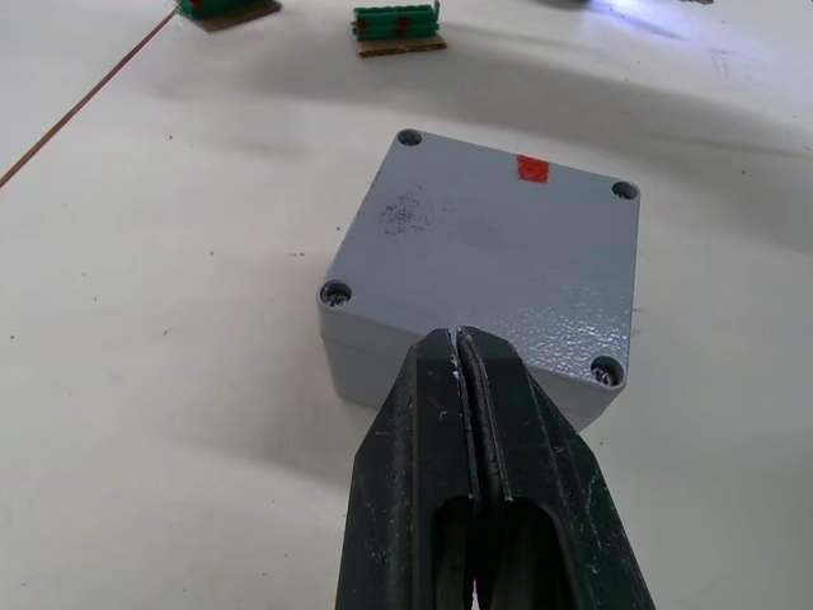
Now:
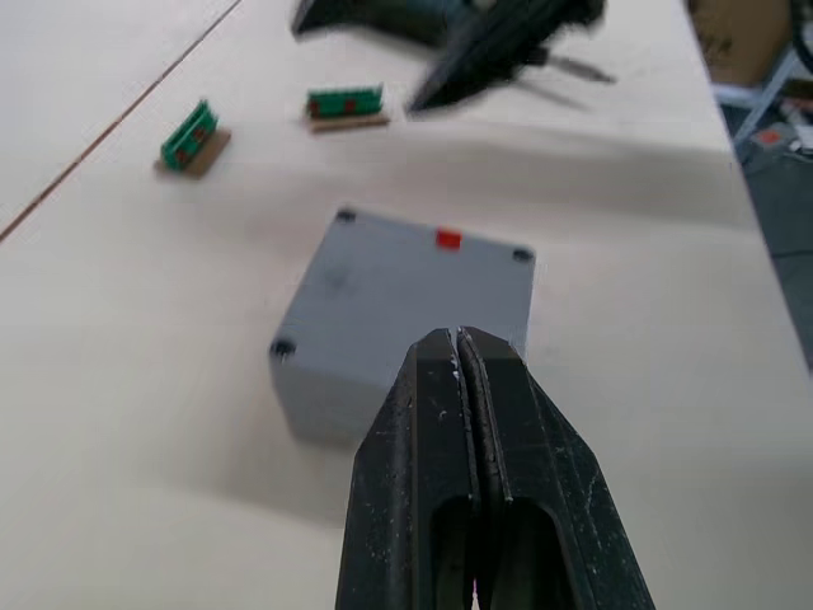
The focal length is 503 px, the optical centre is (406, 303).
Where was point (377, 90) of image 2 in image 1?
[434, 9]
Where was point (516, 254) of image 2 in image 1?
[615, 190]
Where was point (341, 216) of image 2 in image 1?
[402, 140]
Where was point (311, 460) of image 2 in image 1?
[361, 425]
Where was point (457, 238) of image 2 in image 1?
[544, 169]
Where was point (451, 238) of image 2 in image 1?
[537, 168]
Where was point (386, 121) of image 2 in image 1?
[443, 45]
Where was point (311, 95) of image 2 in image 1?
[359, 12]
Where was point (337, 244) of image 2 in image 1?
[398, 172]
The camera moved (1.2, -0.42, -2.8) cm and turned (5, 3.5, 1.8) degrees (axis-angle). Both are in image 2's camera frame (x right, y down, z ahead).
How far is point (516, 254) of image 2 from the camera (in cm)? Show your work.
In image 1: (615, 190)
Lens distortion: small
With the camera's turn undone = (615, 190) rotated by (-5, -3.5, -1.8) degrees = (574, 232)
Parallax in x = 574 - 516 = 58 px
Pixels from centre = 574 - 406 = 168 px
Depth = (focal length × move right - pixels from centre × move ahead) / parallax = (503 × 1.2 - 168 × (-2.8)) / 58 = (603.6 - (-470.4)) / 58 = 1074 / 58 = 18.5 cm
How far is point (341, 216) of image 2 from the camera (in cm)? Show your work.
In image 1: (402, 140)
Lens distortion: small
With the camera's turn undone = (402, 140) rotated by (-5, -3.5, -1.8) degrees = (367, 188)
Parallax in y = 188 - 216 = -28 px
Pixels from centre = 188 - 303 = -115 px
Depth = (focal length × move down - pixels from centre × move ahead) / parallax = (503 × (-0.42) - (-115) × (-2.8)) / (-28) = (-211.26 - 322) / (-28) = -533.26 / (-28) = 19.0 cm
